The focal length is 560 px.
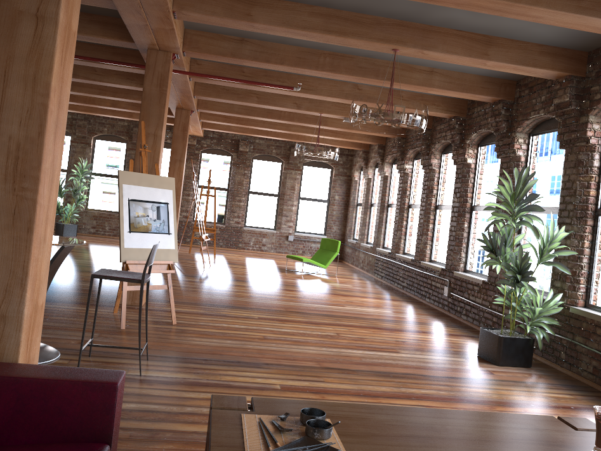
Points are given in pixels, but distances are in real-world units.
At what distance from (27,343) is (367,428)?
1.53m

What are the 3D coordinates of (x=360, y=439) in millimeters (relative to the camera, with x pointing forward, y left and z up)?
(2102, -220, -789)

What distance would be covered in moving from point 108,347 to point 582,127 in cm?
511

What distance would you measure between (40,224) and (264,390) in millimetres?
2302

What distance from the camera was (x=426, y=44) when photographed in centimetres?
566

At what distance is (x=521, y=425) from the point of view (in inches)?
96.9

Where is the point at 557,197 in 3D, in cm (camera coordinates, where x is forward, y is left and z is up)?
(662, -304, 34)

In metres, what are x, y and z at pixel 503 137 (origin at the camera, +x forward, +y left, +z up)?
(7.47, -2.72, 1.18)

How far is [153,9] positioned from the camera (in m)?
5.24

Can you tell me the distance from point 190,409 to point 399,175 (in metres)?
9.06

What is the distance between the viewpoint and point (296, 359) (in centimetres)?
522

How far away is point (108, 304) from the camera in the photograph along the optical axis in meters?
6.70

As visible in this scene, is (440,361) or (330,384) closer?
(330,384)

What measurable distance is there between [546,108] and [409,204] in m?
5.16

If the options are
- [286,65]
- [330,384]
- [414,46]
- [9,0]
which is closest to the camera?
[9,0]

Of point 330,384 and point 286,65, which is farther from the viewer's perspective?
point 286,65

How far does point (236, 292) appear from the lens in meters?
8.66

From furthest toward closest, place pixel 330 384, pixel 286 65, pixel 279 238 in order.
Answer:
pixel 279 238 → pixel 286 65 → pixel 330 384

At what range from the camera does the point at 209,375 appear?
4462mm

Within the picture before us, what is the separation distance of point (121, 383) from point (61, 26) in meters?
1.56

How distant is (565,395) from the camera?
5.03 m

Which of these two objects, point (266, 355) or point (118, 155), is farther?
point (118, 155)

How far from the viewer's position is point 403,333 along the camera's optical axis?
274 inches
